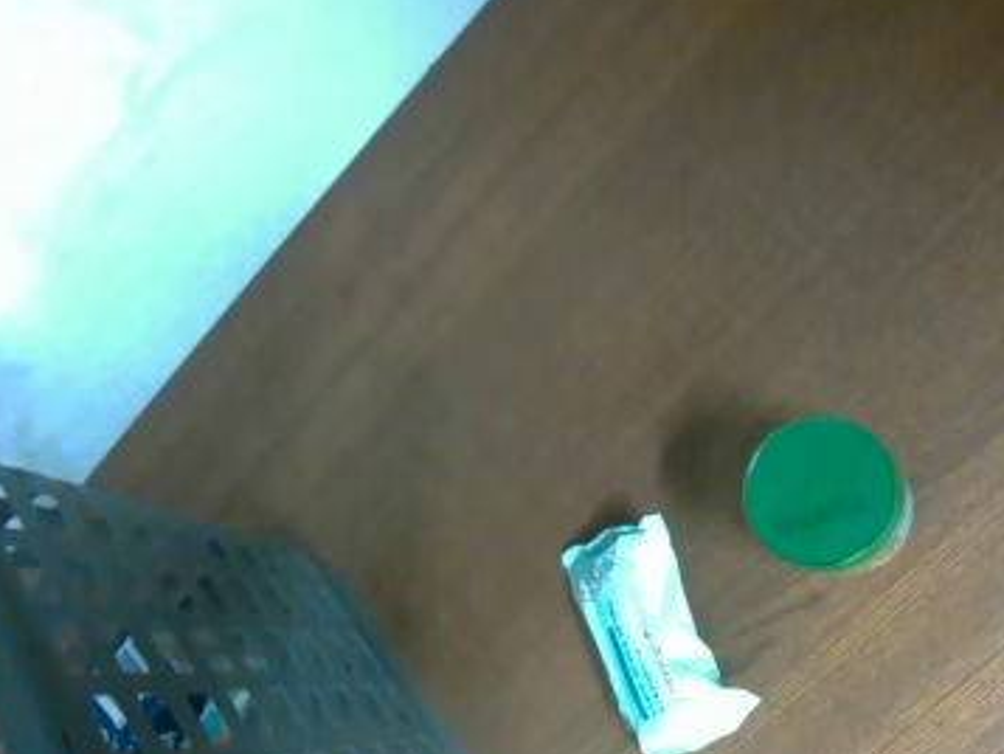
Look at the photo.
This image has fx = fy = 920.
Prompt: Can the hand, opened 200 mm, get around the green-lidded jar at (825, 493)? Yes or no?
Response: Yes.

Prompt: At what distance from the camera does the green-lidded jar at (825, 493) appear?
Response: That's 390 mm.

